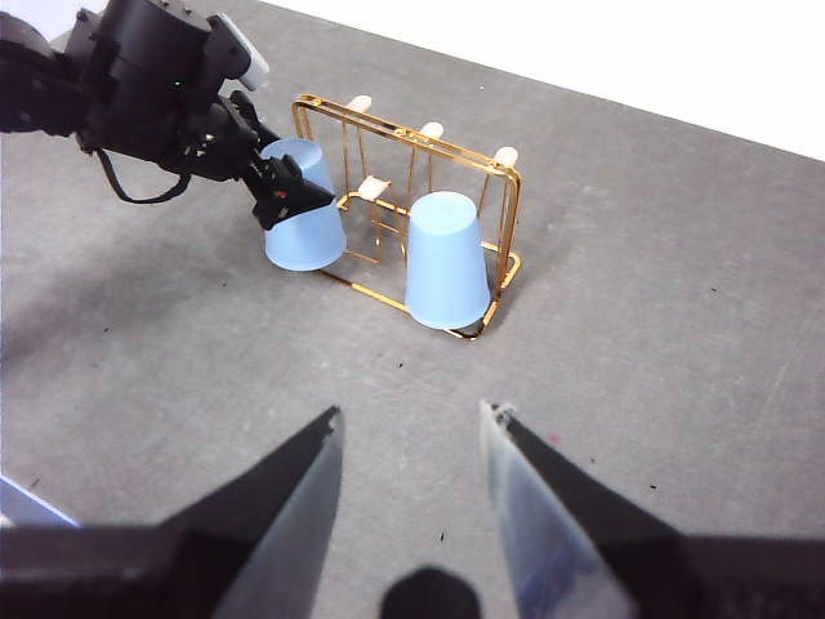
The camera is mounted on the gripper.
The side offset from the fingertips to the blue cup at (447, 290) works out to 22 millimeters right.
To be level with the cup rack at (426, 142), the gripper must still advance 445 millimeters.
Counting only the direction the gripper points, the blue cup at (447, 290) is ahead of the jaw tips by 374 millimeters.
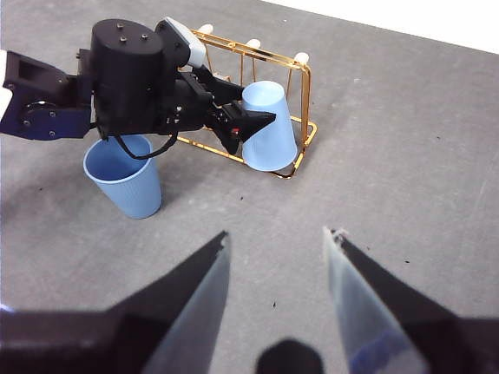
The side offset from the fingertips to the blue cup at (271, 148) works out to 18 millimeters left.
To be level with the blue cup at (271, 148), the gripper must still advance 399 millimeters.
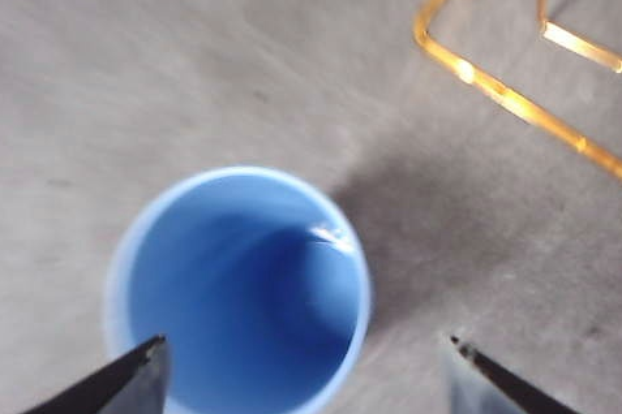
The side offset from the fingertips to the blue cup works out to 34 millimeters left.
To be level with the blue cup, the gripper must still advance 133 millimeters.
